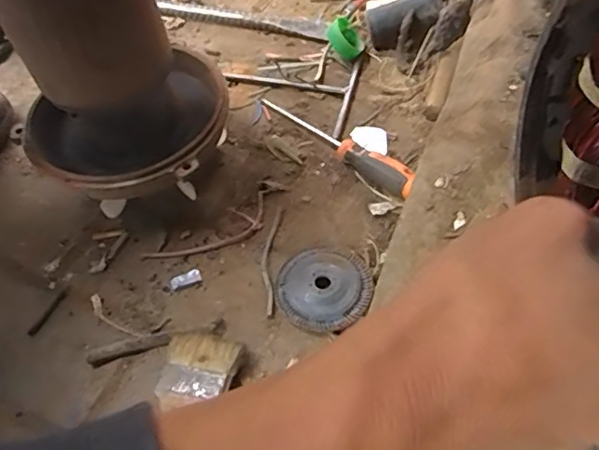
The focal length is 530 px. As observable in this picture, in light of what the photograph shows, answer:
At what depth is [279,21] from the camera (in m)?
0.79

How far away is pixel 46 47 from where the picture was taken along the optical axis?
451mm

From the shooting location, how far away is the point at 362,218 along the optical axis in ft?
1.94

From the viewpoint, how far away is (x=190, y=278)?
561 mm

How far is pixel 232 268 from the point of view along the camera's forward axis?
22.31 inches

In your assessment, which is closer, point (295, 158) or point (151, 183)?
point (151, 183)

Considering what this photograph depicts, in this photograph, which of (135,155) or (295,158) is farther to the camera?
(295,158)

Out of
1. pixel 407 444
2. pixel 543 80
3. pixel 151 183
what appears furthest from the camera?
pixel 151 183

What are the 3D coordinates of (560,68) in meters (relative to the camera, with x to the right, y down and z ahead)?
(0.128, -0.077, 0.262)

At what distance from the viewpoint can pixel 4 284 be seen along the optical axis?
22.93 inches

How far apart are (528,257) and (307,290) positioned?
375mm

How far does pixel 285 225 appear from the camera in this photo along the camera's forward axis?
595mm

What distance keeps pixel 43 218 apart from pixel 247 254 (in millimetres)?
259

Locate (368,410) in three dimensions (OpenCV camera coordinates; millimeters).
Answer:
(18, 49, 140)

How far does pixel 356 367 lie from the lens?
0.14 metres

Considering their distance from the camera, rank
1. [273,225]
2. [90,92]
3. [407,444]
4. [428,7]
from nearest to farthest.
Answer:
1. [407,444]
2. [90,92]
3. [273,225]
4. [428,7]

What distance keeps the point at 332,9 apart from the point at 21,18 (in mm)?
514

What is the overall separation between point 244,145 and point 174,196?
111mm

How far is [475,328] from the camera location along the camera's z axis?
152mm

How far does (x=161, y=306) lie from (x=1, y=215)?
0.847 ft

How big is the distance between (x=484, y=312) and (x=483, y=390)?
0.02 meters

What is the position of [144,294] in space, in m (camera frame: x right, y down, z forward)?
(-0.161, 0.072, 0.556)

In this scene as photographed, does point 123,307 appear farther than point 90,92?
Yes
